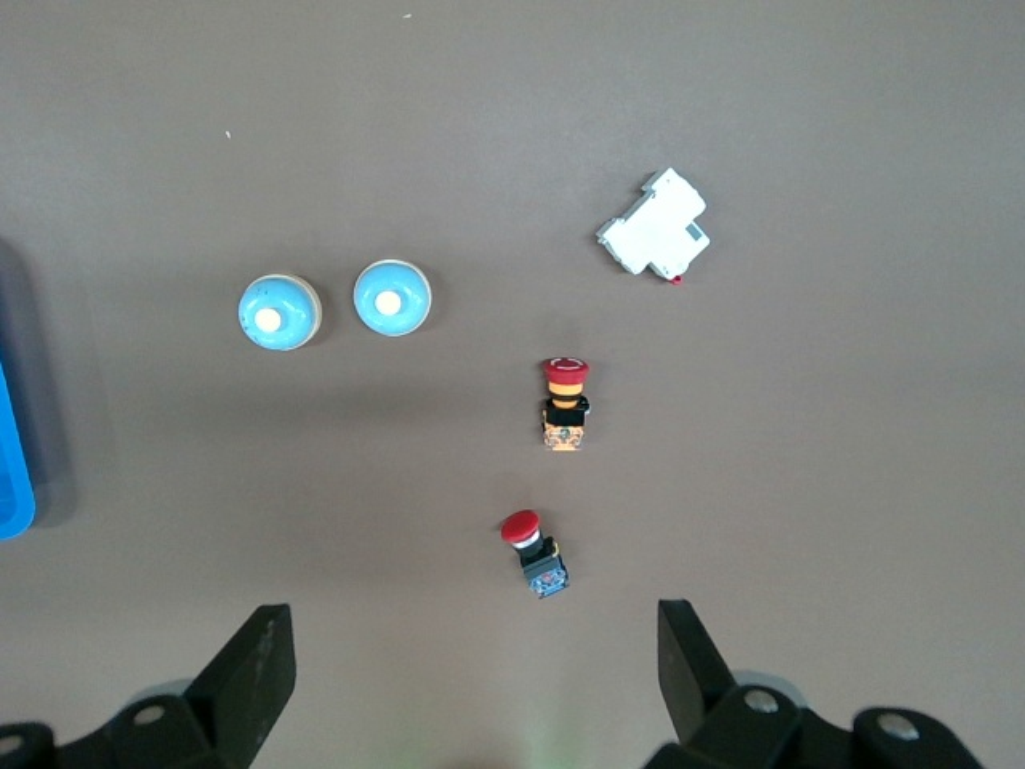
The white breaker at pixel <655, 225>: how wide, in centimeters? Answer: 8.0 centimeters
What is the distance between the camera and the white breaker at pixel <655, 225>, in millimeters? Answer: 487 millimeters
